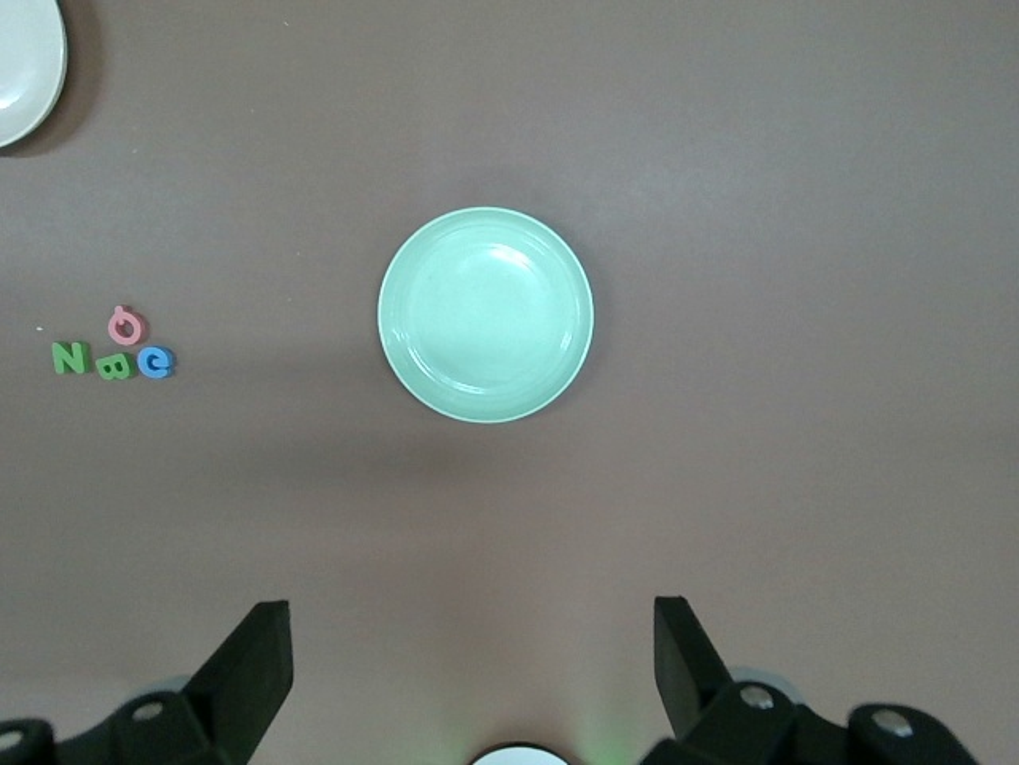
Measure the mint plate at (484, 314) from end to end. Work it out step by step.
Real size ≈ 19.7 cm
Edge pixels: (486, 207), (486, 423)
Size in pixels = 423 - 207 = 216 px
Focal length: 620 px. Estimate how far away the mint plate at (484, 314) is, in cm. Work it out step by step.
Depth = focal length * real size / size in pixels = 620 * 19.7 / 216 = 56.5 cm
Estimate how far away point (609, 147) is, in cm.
55.7
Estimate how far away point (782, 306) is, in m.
0.581
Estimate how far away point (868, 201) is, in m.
0.559
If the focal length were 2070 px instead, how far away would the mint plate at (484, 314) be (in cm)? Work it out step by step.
Depth = focal length * real size / size in pixels = 2070 * 19.7 / 216 = 188.8 cm
